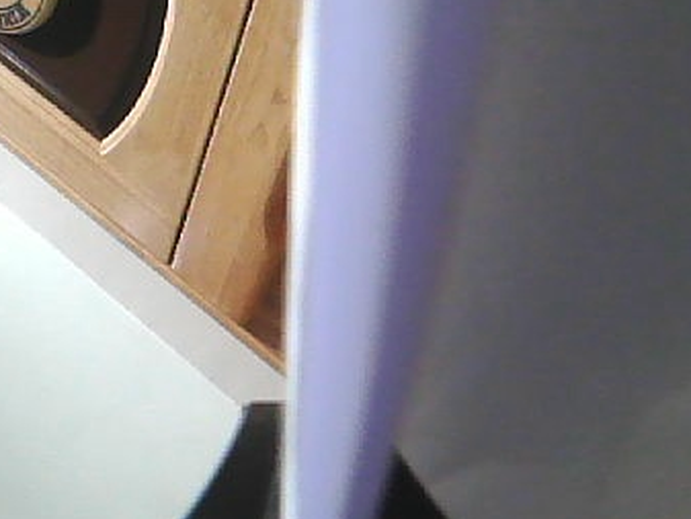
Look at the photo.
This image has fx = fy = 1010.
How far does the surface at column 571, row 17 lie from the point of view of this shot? 353 mm
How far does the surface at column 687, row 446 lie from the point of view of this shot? 429 mm
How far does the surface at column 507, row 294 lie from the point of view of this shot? 427 mm
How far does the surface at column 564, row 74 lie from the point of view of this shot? 363 mm
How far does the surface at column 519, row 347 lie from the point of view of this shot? 441 mm
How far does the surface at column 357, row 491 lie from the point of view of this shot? 95 mm
